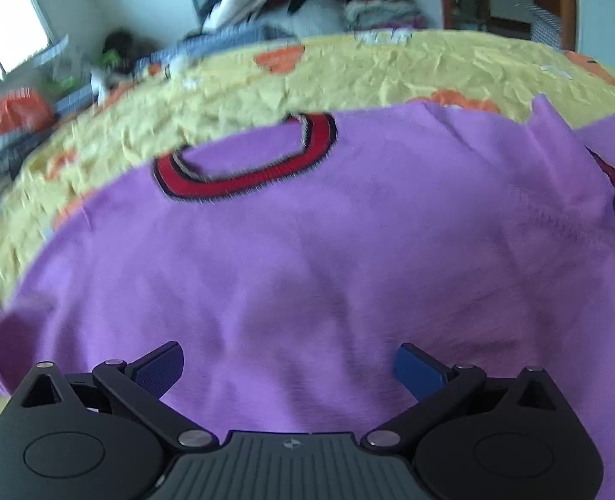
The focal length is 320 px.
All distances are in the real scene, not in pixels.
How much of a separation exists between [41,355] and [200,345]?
15.5cm

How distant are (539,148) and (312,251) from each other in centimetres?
21.3

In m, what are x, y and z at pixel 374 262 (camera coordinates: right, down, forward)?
(0.038, 0.007, 0.177)

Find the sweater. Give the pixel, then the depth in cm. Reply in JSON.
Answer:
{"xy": [295, 249], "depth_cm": 19.5}

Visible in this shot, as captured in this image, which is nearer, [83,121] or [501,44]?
[501,44]

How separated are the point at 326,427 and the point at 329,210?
13.3 cm

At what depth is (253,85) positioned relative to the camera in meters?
0.406

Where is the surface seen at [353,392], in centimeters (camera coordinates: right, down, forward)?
(2.1, 6.4, 13.5)

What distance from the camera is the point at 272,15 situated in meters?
1.436

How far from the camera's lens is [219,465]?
4.8 centimetres

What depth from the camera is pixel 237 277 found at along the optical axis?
0.191 meters

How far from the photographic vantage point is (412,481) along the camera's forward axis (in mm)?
45

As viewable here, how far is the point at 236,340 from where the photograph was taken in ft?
0.537

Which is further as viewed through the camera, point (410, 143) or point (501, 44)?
point (501, 44)

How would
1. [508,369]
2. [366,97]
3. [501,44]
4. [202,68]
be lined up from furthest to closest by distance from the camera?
[202,68], [501,44], [366,97], [508,369]

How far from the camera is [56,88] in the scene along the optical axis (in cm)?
149.5

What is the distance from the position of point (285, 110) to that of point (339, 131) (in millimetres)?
100

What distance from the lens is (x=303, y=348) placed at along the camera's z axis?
154mm
